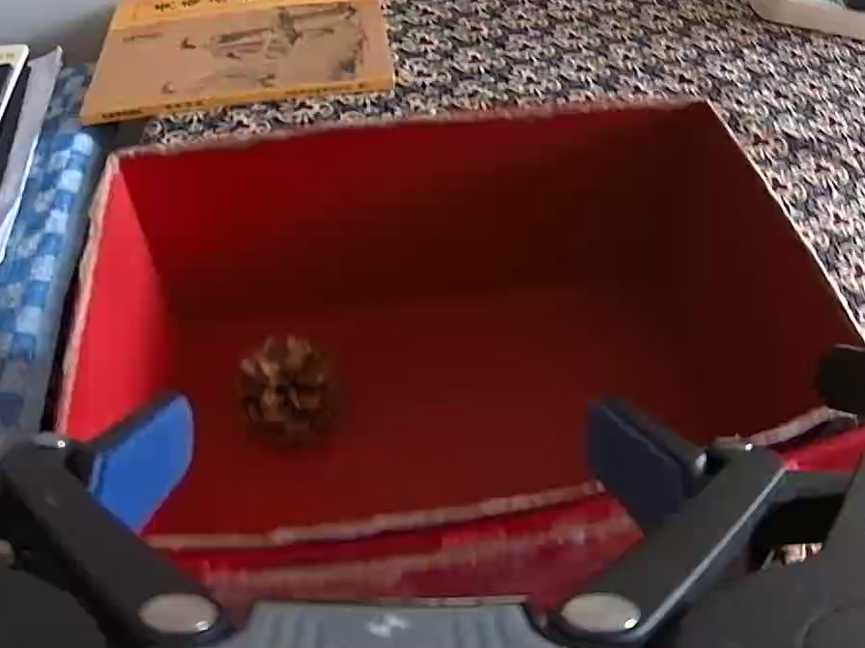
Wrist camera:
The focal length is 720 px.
How wide does the hand have to open to take the brown pinecone at pixel <286, 378>? Answer: about 4.4 centimeters
Which one is deeper in the image, the brown pinecone at pixel <286, 378> or the red box at pixel <496, 272>? Answer: the red box
